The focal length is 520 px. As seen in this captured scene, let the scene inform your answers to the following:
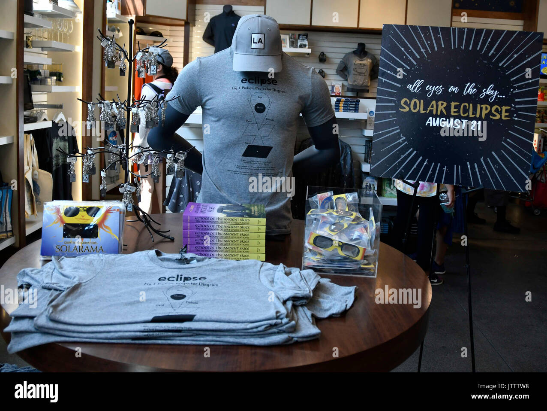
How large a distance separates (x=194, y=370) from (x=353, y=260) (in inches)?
25.5

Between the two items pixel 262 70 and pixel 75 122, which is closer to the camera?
pixel 262 70

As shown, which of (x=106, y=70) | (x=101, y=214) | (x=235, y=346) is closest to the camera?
(x=235, y=346)

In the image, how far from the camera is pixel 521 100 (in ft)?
6.76

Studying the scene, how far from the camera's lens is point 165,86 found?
4.59m

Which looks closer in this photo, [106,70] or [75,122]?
[75,122]

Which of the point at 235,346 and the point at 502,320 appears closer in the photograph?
the point at 235,346

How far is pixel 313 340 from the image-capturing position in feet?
3.55

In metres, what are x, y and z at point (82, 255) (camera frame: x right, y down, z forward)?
(-0.53, 0.14, 1.45)

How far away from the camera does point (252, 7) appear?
7.00 meters

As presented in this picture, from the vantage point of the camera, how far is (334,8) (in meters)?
6.75

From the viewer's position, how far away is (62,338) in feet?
3.35

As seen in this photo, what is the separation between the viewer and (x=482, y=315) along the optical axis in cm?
359

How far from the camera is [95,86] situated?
5.61m

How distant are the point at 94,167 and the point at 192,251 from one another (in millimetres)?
451

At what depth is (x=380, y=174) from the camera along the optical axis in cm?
219

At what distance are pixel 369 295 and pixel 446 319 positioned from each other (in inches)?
92.5

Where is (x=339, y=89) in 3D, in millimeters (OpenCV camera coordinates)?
(890, -1571, 7026)

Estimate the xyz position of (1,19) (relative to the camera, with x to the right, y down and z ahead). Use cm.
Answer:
(-193, -132, 368)

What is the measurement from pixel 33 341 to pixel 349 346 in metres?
0.63

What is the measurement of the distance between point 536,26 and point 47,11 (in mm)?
6233

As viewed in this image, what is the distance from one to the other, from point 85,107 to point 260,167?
4.14 meters

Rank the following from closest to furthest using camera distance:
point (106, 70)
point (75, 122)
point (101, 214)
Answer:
point (101, 214)
point (75, 122)
point (106, 70)
